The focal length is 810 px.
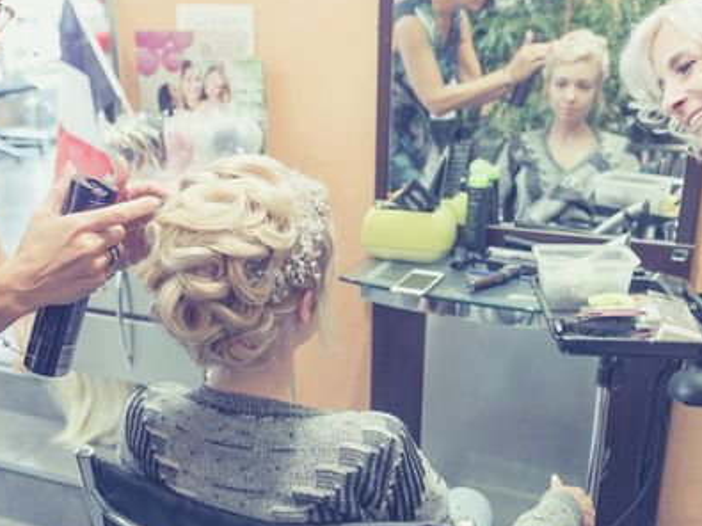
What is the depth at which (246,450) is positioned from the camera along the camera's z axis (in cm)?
93

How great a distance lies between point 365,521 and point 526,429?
120 cm

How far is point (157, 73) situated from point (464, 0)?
815 mm

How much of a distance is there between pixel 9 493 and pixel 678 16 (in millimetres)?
2123

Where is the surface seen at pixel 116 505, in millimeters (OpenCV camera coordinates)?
(-281, 290, 955)

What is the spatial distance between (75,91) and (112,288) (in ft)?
1.71

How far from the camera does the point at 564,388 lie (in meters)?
1.96

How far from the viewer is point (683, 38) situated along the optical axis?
48.2 inches

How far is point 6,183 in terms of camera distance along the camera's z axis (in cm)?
427

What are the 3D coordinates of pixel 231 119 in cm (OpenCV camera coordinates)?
(-29, -35, 196)

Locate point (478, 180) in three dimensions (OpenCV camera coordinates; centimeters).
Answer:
(27, -18, 176)

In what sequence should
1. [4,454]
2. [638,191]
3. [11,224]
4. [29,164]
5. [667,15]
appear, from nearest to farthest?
[667,15] < [638,191] < [4,454] < [11,224] < [29,164]

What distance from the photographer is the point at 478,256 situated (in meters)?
1.74

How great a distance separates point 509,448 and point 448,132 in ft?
2.65

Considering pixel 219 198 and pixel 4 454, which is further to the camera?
pixel 4 454

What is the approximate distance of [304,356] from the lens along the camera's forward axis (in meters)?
2.19

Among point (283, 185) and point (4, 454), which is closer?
point (283, 185)

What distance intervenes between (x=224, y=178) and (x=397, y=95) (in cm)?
97

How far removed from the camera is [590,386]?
1.94 m

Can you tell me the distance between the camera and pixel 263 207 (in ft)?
3.08

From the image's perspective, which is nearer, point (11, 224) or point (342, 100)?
point (342, 100)

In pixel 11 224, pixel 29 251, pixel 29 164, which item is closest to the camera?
pixel 29 251

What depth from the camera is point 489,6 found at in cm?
173
